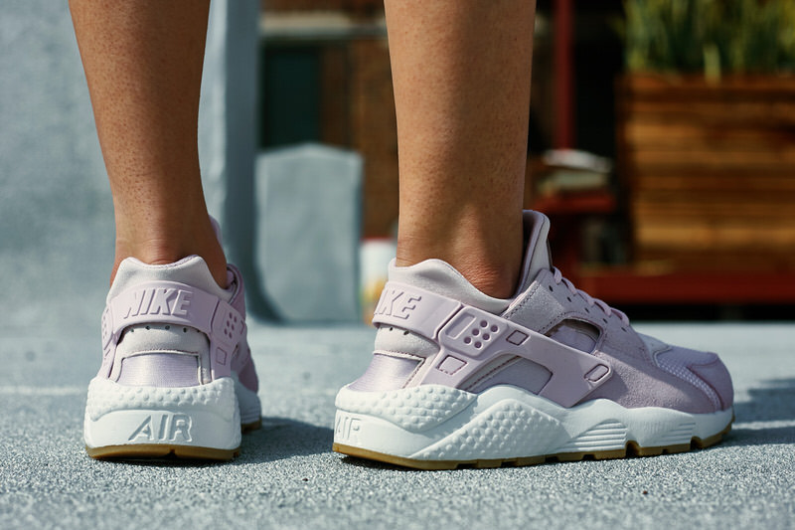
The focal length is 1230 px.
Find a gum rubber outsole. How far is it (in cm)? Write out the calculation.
Position in the image: (535, 459)
Opposite edges: (335, 450), (728, 430)
Span in the image = √((728 − 335)² + (450 − 430)²) = 394 px
Real span ≈ 26.4 cm
Distance from the camera = focal length × real span / span in the image = 1230 × 26.4 / 394 = 82.4 cm
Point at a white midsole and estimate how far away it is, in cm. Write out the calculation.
Position in the image: (504, 424)
Opposite edges: (337, 421), (724, 427)
Span in the image = √((724 − 337)² + (427 − 421)²) = 387 px
Real span ≈ 25.2 cm
Distance from the camera = focal length × real span / span in the image = 1230 × 25.2 / 387 = 80.1 cm
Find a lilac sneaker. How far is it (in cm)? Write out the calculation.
Position in the image: (522, 376)
Opposite edges: (343, 388), (730, 388)
Span in the image = 730 − 343 = 387 px
Real span ≈ 25.6 cm
Distance from the camera = focal length × real span / span in the image = 1230 × 25.6 / 387 = 81.4 cm
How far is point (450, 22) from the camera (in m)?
0.79
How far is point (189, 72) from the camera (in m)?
0.84
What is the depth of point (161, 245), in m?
0.82
